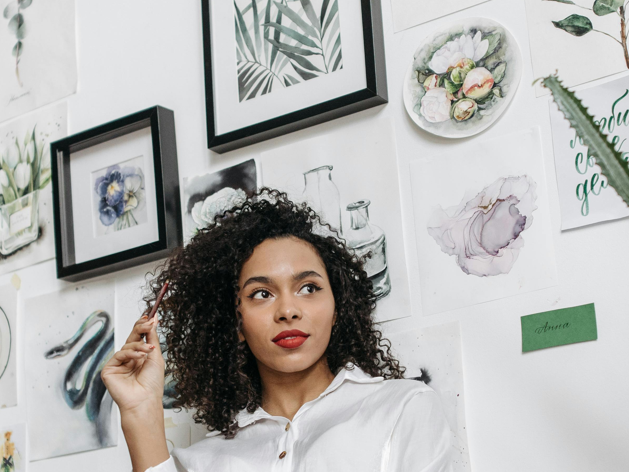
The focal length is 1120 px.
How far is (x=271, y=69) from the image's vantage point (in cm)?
188

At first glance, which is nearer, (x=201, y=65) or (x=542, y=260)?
(x=542, y=260)

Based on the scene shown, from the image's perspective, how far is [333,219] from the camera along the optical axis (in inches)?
70.1

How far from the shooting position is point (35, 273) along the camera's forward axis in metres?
2.11

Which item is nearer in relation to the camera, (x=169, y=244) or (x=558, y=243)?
(x=558, y=243)

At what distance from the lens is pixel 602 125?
1579mm

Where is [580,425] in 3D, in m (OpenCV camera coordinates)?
(0.36, 0.25, 1.51)

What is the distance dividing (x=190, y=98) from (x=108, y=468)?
66cm

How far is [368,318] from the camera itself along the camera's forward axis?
162 centimetres

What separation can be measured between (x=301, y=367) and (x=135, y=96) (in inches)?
30.7

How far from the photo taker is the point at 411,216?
1.71 m

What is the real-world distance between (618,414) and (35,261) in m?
1.14

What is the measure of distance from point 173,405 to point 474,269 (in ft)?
1.63

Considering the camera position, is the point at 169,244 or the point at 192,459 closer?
the point at 192,459

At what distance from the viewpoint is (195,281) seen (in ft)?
5.49

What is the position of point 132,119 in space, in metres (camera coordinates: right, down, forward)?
(-0.32, -0.20, 2.00)

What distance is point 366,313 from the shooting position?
162 centimetres

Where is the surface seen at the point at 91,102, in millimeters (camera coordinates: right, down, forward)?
(-422, -252, 2137)

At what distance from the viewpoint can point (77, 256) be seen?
2.03 m

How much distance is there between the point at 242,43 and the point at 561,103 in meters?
0.82

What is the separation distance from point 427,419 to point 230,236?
0.42 meters
